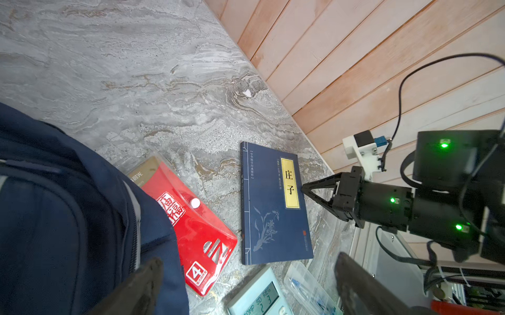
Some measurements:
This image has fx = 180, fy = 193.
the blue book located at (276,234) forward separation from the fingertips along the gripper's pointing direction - 0.149 m
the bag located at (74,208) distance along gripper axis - 0.054 m
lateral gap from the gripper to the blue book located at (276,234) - right: 0.050 m
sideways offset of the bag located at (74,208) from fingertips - left: 0.141 m
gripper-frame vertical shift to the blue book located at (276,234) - down: 0.144 m
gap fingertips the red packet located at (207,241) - 0.161 m
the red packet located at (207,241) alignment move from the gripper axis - left: 0.051 m, then down: 0.108 m
